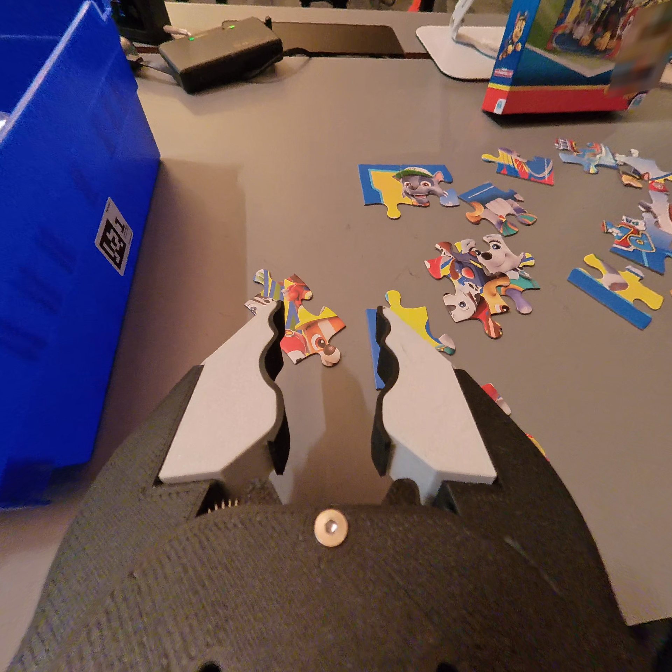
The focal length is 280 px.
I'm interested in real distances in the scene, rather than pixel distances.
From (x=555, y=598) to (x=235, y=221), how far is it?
10.23 inches

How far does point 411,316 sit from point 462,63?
420 mm

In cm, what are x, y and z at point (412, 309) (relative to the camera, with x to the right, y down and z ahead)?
(5.5, -1.9, 20.2)

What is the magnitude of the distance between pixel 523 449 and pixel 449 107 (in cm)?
41.2

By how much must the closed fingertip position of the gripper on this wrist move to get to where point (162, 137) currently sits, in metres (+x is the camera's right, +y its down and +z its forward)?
(-0.171, -0.182, 0.126)

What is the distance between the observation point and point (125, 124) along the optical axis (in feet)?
0.648

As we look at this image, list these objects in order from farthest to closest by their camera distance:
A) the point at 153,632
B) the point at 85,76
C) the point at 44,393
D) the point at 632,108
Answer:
the point at 632,108 > the point at 85,76 > the point at 44,393 > the point at 153,632

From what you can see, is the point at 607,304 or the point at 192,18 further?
the point at 192,18

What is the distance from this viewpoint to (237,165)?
0.266 metres

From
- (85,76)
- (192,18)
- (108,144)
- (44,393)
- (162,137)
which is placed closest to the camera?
(44,393)

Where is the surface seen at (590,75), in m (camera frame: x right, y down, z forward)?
(0.271, -0.277, 0.300)

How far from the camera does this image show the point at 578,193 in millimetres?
275

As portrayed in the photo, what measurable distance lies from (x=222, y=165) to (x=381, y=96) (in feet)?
0.718

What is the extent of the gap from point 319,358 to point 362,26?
0.551 m

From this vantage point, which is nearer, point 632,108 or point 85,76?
point 85,76

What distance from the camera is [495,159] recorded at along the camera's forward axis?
0.954 ft

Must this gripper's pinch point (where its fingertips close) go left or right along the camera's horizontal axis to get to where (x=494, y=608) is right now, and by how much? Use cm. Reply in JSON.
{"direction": "right", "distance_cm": 2.3}

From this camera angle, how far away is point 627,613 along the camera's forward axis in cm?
13.1

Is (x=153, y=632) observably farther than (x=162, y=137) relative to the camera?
No

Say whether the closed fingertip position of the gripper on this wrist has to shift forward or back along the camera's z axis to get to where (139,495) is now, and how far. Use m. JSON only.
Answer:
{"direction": "back", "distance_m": 0.094}

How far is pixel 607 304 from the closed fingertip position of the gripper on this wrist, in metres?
0.214

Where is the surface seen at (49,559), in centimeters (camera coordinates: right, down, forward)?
(-13.1, 10.3, 12.9)

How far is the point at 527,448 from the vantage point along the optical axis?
0.069 m

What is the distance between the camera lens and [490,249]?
0.233 m

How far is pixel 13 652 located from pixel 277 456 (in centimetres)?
15.9

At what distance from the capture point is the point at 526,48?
273mm

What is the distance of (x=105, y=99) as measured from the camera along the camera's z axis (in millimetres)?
173
